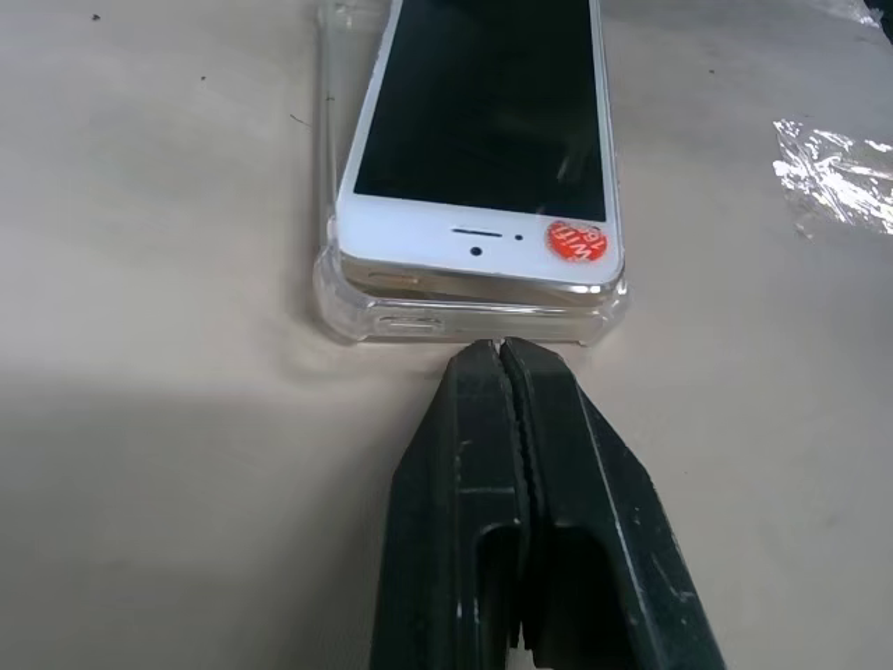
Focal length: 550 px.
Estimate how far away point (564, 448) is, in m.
0.07
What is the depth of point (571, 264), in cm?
10.3
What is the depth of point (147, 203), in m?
0.11
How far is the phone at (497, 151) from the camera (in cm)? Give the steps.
Physical size ≈ 5.7 cm
Edges: (350, 151), (613, 151)
Size in pixels = 613 − 350 = 263 px
Depth = focal length × physical size / size in pixels = 550 × 5.7 / 263 = 11.9 cm
